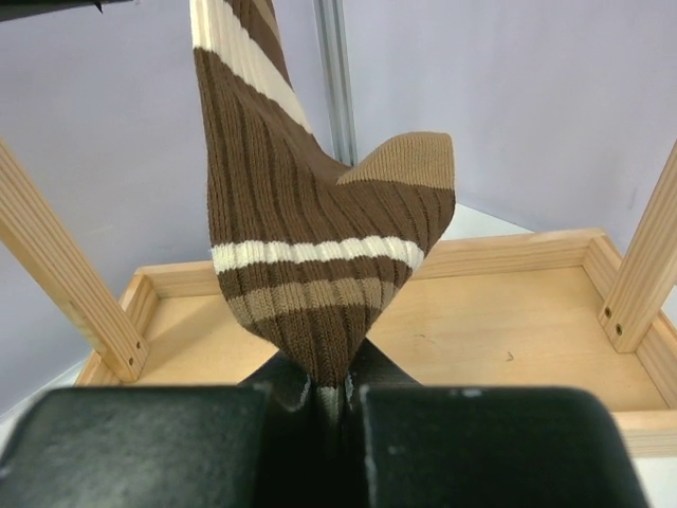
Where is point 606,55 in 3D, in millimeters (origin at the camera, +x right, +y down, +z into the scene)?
(276, -204, 418)

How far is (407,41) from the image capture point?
56.7cm

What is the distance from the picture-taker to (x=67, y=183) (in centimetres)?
46.0

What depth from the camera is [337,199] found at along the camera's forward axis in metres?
0.110

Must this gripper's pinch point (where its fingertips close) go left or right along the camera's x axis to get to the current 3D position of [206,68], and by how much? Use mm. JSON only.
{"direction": "left", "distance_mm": 30}

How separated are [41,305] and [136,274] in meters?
0.111

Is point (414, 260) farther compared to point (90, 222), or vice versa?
point (90, 222)

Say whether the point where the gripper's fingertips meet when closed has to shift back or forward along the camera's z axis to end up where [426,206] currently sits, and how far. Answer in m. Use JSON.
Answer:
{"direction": "back", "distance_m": 0.027}

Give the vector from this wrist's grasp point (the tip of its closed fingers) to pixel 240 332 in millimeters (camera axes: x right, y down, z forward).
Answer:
(-111, 71, 337)

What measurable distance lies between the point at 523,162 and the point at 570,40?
152mm

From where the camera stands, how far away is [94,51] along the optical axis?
430 millimetres

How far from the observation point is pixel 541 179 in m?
0.538

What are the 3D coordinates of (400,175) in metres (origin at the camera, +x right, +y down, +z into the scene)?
(0.019, -0.024, 0.126)

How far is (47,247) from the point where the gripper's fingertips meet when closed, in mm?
310

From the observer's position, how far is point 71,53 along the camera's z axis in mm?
416

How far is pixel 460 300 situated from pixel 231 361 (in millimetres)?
271

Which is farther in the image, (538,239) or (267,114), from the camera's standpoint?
(538,239)

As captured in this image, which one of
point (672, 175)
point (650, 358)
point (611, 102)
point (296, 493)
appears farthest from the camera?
point (611, 102)

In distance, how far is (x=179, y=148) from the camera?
0.541 m

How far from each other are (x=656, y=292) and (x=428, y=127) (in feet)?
1.227

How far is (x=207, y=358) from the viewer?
0.464 m

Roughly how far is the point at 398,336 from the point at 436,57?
37.2cm

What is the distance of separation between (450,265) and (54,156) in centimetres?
46.0

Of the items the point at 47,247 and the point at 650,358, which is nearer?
the point at 47,247

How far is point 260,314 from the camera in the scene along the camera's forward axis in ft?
0.291

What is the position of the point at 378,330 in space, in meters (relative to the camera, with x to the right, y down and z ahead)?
(0.046, 0.085, 0.464)

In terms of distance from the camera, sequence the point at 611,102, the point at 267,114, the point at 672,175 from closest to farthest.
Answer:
the point at 267,114 < the point at 672,175 < the point at 611,102
